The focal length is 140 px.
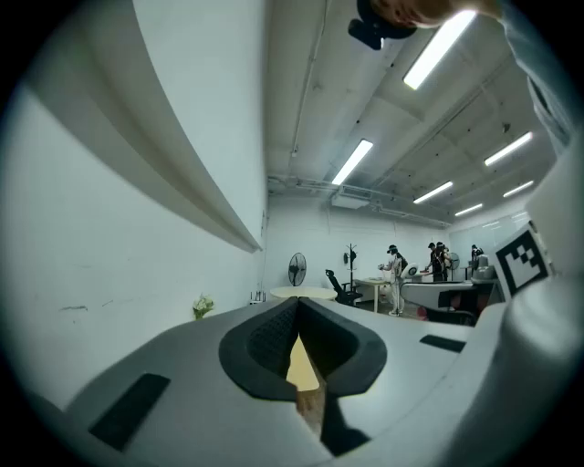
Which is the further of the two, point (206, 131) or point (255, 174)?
point (255, 174)

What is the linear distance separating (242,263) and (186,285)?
129.9cm

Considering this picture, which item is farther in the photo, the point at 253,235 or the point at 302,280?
the point at 302,280

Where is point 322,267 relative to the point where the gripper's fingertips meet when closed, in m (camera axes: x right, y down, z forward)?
(0.780, 0.896, 3.463)

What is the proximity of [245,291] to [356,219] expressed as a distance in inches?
144.25

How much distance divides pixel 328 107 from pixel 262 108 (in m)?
0.97

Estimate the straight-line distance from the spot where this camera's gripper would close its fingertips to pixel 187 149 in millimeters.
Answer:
512

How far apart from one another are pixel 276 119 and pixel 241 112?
1.28m

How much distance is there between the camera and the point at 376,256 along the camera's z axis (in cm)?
389.7

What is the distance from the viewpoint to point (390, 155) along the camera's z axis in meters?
2.42

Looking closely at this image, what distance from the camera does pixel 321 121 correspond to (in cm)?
177.4

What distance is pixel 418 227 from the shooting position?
4519 mm

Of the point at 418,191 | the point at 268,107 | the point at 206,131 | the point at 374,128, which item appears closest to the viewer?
the point at 206,131

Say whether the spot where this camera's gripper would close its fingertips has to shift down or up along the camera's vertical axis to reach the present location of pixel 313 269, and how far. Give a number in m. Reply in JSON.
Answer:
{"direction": "down", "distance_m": 0.929}

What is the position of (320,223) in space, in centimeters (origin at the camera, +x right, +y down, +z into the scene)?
(79.0, -26.5, 387.7)

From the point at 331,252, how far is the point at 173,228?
3640mm

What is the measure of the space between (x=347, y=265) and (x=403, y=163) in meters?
3.04

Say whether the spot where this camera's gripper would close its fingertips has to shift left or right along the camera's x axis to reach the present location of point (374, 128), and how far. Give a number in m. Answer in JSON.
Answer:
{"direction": "right", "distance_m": 1.428}

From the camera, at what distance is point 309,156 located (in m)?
2.56

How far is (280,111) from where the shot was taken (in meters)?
1.51

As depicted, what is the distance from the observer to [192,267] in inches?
25.03

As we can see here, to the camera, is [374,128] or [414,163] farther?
[414,163]

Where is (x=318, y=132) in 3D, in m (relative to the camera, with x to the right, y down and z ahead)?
(0.416, -1.669, 1.993)

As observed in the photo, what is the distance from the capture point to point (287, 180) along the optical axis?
10.179 feet

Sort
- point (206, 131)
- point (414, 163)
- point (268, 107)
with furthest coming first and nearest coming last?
point (414, 163) → point (268, 107) → point (206, 131)

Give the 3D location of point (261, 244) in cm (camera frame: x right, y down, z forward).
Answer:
(-67.2, 26.9, 287.2)

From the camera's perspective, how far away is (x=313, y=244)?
3.69 meters
